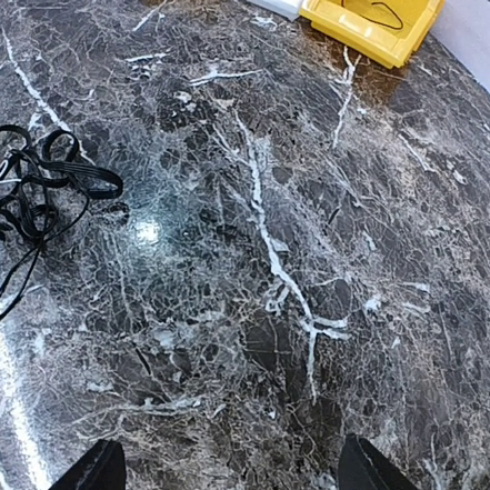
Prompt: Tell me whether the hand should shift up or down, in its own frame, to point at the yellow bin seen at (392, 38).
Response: Up

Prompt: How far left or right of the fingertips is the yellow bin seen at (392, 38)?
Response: Right: 15.8 centimeters

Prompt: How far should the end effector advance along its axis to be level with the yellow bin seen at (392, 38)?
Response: Roughly 31.2 centimeters

